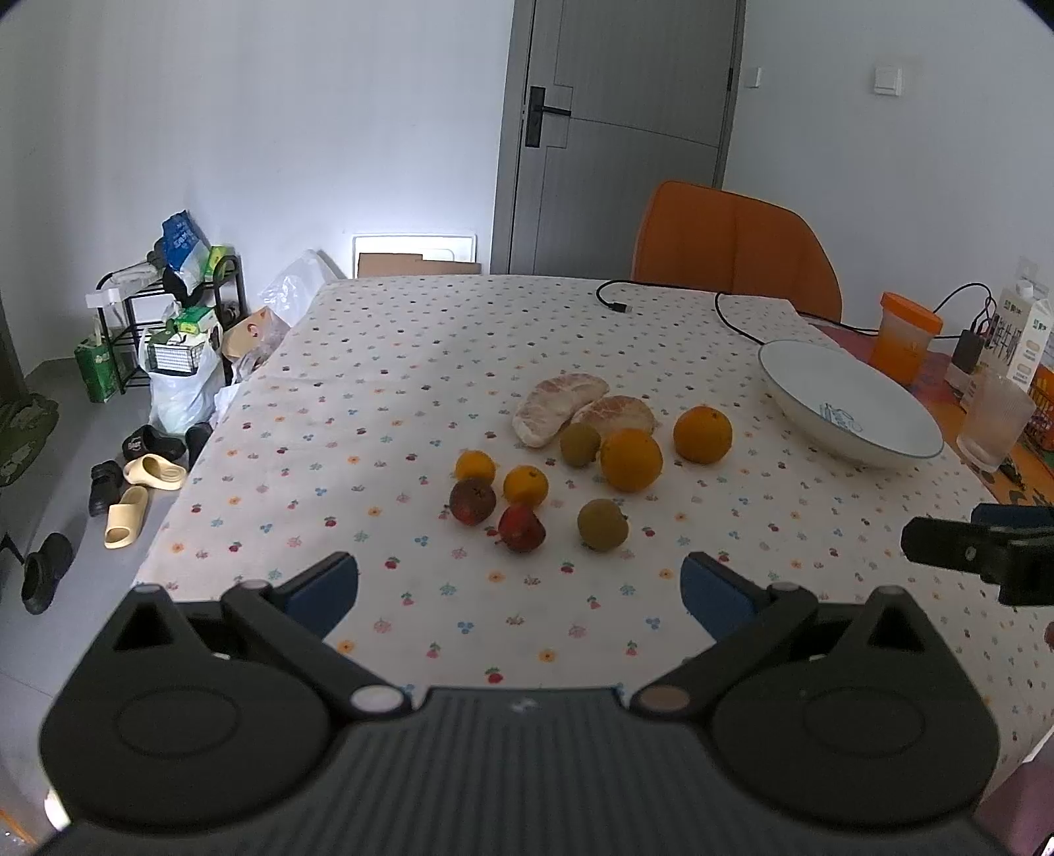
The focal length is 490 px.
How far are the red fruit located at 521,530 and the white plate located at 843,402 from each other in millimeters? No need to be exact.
Looks like 390 millimeters.
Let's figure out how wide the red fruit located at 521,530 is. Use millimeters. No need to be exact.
Looks like 21 millimeters.
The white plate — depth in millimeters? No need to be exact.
Close to 431 millimeters.
